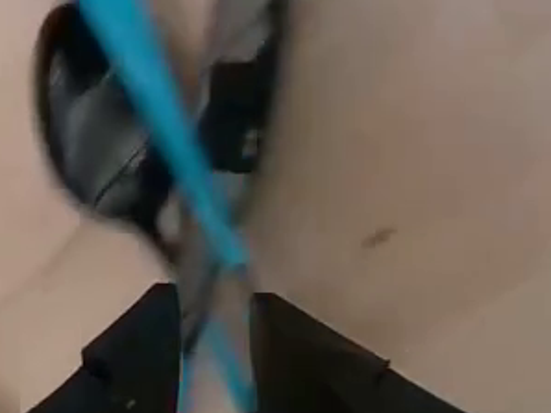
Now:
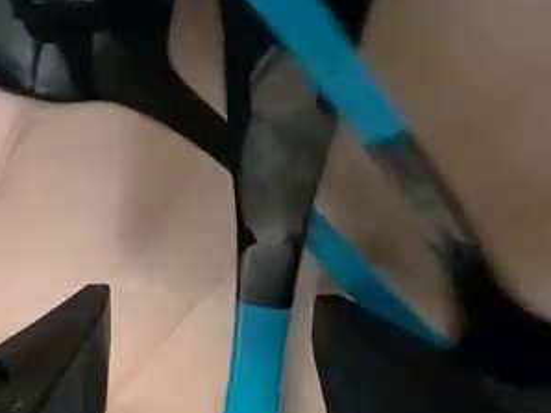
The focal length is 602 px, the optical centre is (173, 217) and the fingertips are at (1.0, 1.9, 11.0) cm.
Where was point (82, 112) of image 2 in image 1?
[115, 228]
